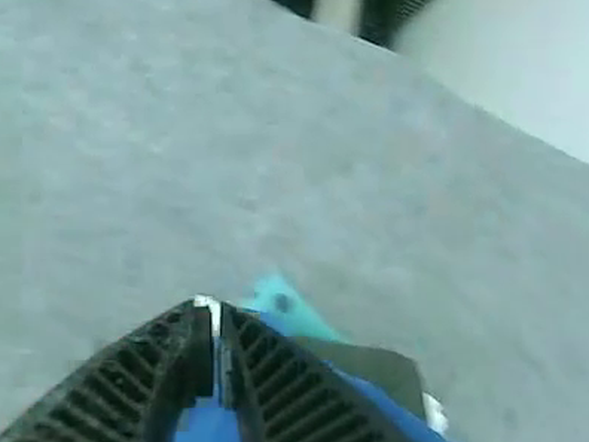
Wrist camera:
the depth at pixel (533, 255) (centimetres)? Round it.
49
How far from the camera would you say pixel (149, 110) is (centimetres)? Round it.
40
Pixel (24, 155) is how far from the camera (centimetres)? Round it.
36
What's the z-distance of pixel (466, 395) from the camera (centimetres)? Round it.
42
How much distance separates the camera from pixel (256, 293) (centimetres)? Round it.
39
